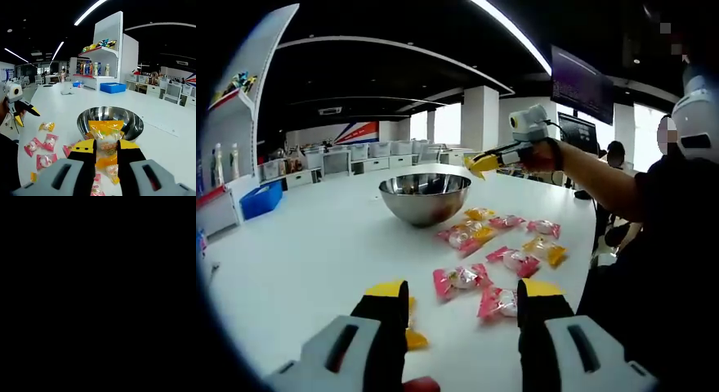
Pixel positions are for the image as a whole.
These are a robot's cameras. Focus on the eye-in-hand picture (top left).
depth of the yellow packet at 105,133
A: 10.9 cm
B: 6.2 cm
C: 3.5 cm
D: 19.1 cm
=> A
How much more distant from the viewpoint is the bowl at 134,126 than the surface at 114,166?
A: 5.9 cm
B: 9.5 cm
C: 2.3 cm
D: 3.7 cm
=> B
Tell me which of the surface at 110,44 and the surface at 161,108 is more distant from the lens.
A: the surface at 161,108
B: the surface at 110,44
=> B
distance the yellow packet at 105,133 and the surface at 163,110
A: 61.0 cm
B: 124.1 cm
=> A
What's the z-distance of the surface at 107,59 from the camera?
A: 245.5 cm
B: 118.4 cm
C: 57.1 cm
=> B
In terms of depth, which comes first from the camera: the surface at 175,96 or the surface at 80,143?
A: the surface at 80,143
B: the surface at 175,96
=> A
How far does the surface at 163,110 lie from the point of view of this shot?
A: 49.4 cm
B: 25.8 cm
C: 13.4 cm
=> A
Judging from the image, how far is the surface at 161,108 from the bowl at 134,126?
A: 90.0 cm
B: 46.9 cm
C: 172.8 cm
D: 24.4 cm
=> B
